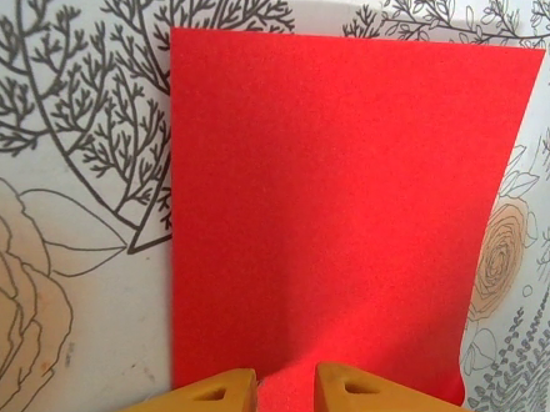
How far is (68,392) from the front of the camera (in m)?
0.070

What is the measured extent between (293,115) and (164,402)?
5.0cm

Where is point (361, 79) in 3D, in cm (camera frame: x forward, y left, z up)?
(8.8, -1.6, 2.3)

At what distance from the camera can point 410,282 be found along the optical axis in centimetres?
11.8

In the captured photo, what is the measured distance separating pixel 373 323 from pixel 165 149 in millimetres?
68

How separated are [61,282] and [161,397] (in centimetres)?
2.6

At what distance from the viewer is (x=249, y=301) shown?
87 mm

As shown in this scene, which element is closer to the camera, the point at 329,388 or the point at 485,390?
the point at 329,388

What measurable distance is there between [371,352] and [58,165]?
85mm

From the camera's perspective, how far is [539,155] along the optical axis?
152 mm

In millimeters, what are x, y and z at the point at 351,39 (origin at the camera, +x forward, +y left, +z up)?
(84, -13, 29)

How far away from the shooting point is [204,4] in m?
0.068

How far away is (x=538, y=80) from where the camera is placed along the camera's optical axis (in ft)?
0.453

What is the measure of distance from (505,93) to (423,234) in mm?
41

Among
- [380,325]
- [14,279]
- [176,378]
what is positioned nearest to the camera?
[14,279]

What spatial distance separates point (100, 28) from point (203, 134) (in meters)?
0.020

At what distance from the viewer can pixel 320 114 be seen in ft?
0.277

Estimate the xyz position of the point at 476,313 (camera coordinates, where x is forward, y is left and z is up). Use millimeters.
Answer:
(153, -63, -34)

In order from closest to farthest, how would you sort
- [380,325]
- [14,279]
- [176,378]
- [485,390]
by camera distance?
1. [14,279]
2. [176,378]
3. [380,325]
4. [485,390]

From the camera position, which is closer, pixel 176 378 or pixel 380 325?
pixel 176 378

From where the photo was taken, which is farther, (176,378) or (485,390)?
(485,390)

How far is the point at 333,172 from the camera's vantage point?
90 mm

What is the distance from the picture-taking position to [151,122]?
2.66 inches
